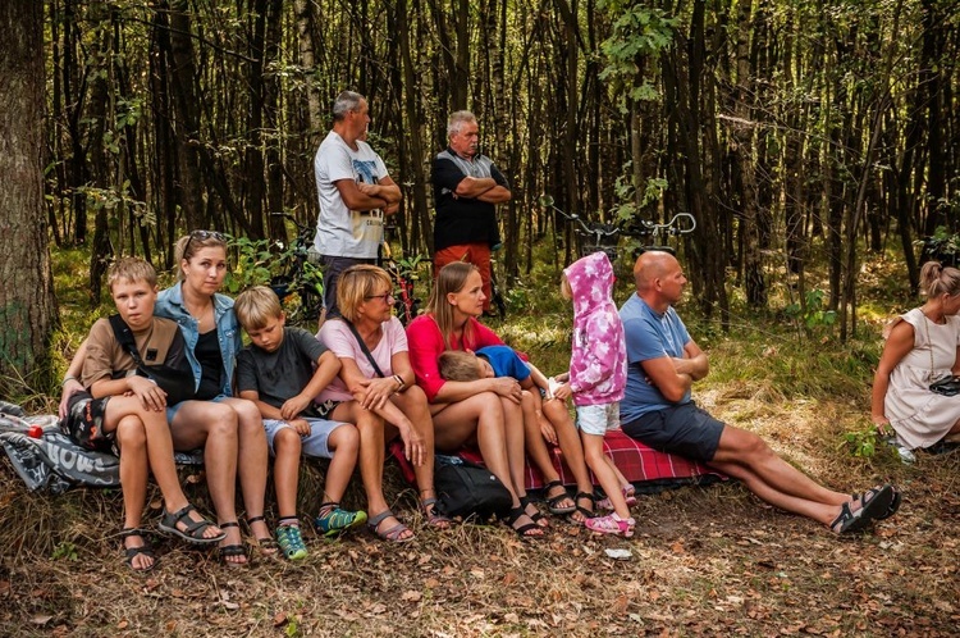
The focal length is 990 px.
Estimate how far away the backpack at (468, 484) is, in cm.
452.7
